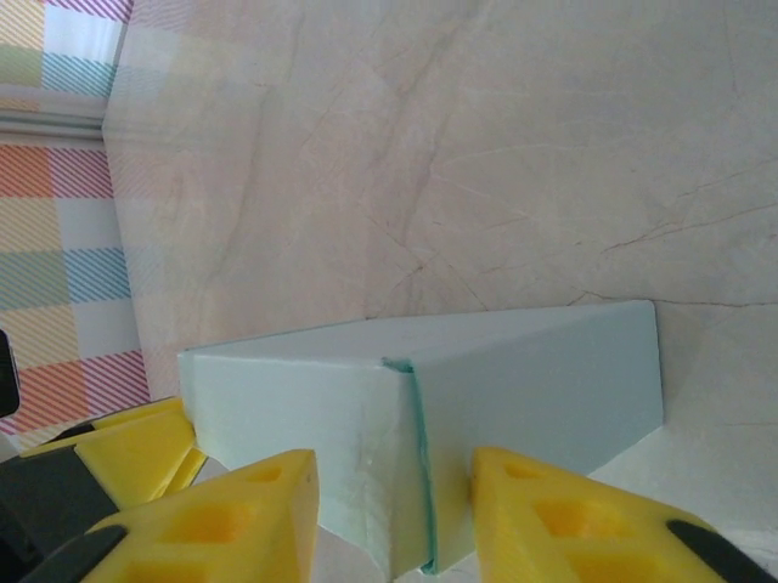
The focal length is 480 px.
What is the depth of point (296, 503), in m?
0.078
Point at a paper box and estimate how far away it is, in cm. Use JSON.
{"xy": [393, 400], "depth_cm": 8.6}
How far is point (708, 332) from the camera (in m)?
0.138
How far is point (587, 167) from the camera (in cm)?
16.0
